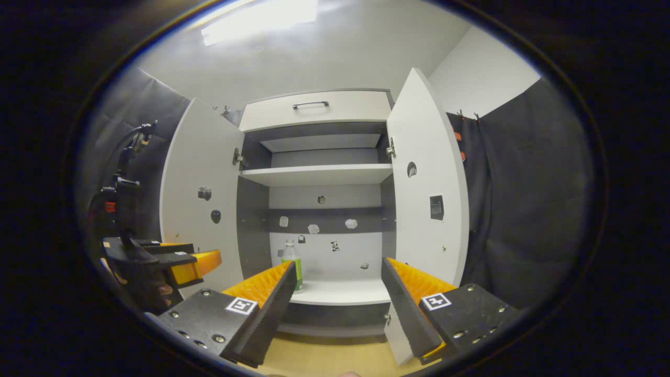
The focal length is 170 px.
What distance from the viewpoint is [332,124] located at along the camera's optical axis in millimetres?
477

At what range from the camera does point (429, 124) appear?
0.737 ft

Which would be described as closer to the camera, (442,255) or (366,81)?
(442,255)

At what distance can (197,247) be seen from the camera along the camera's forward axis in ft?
0.80

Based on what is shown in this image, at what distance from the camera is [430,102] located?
0.20 meters

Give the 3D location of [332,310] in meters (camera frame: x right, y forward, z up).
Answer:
(-0.013, 0.563, -0.587)

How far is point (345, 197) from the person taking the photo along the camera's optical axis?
70.1 centimetres

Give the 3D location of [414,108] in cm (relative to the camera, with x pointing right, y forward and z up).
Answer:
(15.4, 26.1, 18.6)

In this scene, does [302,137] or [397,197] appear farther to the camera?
[302,137]

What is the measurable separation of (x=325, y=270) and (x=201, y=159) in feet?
2.16

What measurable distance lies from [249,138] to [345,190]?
44.5cm

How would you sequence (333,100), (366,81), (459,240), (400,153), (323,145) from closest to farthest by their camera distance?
(459,240)
(400,153)
(333,100)
(323,145)
(366,81)

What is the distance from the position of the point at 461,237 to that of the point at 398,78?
245.9cm

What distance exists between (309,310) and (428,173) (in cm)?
75.5

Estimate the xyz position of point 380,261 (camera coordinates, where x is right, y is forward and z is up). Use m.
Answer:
(0.195, 0.660, -0.342)

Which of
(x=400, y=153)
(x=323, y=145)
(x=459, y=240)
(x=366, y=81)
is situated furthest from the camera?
(x=366, y=81)

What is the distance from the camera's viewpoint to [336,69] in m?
1.55

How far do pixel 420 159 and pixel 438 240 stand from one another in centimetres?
16.5

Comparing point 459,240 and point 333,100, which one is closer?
point 459,240

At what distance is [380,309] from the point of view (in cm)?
51.8

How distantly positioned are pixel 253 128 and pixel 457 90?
5.942ft

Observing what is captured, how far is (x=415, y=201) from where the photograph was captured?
0.31m

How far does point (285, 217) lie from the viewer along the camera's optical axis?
27.47 inches
